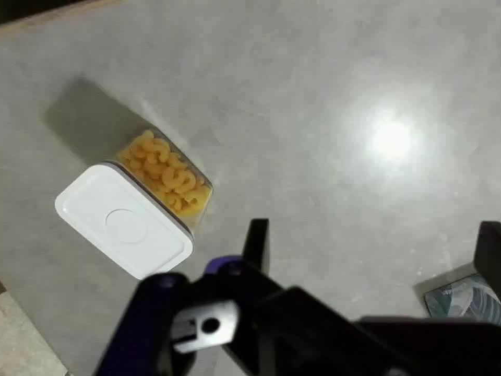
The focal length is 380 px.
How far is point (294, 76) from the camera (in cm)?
55.1
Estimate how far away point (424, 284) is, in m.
0.731
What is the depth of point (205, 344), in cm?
11.5
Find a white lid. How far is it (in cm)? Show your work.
Location: (105, 205)
Opposite edges: (76, 179), (173, 266)
Span in pixels = sqrt((173 - 76)**2 + (266 - 179)**2) = 130 px
Real span ~ 15.8 cm
Distance = focal length * real span / span in pixels = 380 * 15.8 / 130 = 46.2 cm
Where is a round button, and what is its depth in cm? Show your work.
Location: (126, 226)
Opposite edges: (111, 211), (141, 241)
Span in pixels = sqrt((141 - 111)**2 + (241 - 211)**2) = 42 px
Real span ~ 5.0 cm
Distance = focal length * real span / span in pixels = 380 * 5.0 / 42 = 45.2 cm
